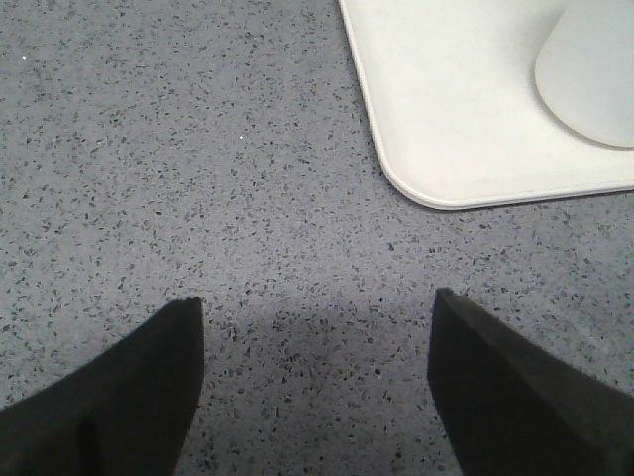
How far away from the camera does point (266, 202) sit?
0.804ft

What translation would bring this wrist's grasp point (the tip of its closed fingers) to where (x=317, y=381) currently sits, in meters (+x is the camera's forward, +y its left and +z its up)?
(0.092, 0.000, -0.036)

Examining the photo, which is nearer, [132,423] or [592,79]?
[132,423]

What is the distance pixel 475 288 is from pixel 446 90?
12.1 centimetres

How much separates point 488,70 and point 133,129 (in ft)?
0.69

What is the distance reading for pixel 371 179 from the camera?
25.7 cm

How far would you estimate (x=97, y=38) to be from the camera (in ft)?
0.94

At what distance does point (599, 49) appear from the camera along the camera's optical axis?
239mm

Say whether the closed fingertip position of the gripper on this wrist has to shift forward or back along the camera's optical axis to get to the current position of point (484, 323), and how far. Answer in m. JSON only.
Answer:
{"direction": "back", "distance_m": 0.020}

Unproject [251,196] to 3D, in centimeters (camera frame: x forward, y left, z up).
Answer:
(24.6, 3.4, 1.1)

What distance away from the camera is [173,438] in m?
0.10

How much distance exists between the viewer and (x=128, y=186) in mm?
243

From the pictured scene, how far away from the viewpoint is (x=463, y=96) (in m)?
0.29

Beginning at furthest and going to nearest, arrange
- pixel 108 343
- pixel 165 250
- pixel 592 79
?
pixel 592 79 → pixel 165 250 → pixel 108 343

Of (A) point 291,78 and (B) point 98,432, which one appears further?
(A) point 291,78

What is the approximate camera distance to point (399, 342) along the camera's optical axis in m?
0.22

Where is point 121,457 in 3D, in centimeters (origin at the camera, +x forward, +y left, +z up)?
(7.1, 2.8, -3.4)

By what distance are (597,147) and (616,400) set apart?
0.816 ft

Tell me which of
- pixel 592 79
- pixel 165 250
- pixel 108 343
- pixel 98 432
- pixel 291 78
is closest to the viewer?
pixel 98 432

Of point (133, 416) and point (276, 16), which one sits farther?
point (276, 16)

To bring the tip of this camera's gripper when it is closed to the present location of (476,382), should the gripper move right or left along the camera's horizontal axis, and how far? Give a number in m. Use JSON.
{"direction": "right", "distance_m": 0.030}

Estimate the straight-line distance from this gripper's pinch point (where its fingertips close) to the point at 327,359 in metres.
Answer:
0.10

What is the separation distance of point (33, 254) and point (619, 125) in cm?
29.7

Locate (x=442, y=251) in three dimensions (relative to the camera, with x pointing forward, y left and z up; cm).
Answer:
(24.2, -6.1, -1.6)

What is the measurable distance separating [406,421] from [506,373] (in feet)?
0.46

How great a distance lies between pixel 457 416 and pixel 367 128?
194 millimetres

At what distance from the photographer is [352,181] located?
0.837 feet
